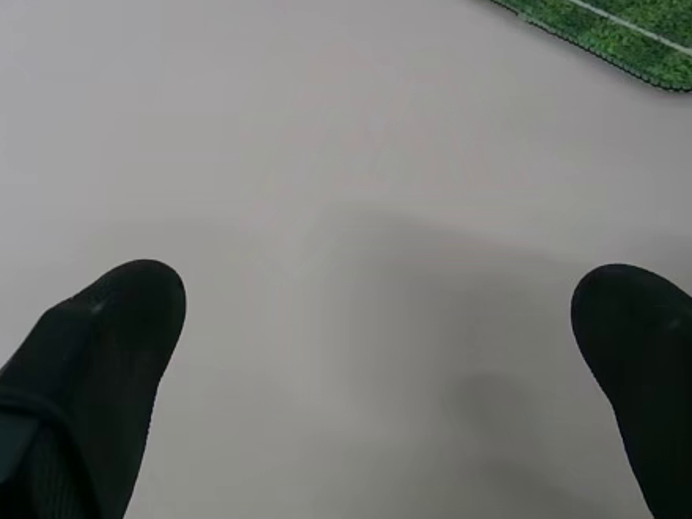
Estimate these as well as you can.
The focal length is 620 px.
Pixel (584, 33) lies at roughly 7.4 inches from the camera.
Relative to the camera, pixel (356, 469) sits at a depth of 4.8 inches.
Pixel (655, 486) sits 3.2 inches from the camera.
